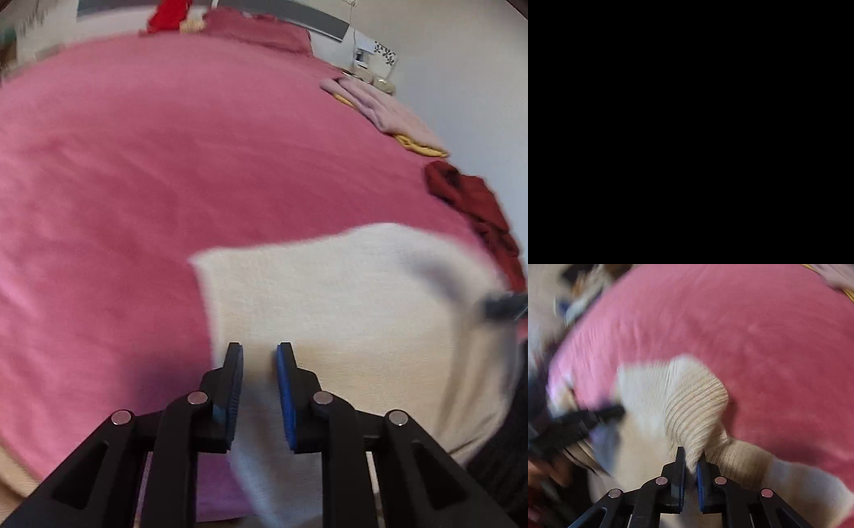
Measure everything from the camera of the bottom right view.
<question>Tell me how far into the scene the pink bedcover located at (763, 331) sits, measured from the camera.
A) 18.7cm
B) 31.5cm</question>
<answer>A) 18.7cm</answer>
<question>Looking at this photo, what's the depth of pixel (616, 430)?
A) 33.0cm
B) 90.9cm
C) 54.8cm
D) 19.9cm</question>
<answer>D) 19.9cm</answer>
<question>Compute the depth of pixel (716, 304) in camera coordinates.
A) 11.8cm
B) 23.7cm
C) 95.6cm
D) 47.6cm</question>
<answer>B) 23.7cm</answer>
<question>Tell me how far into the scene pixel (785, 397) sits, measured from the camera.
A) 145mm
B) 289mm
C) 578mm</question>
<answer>A) 145mm</answer>
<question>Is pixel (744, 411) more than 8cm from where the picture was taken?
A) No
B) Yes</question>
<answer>B) Yes</answer>
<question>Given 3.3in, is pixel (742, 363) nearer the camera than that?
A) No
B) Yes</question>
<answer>A) No</answer>
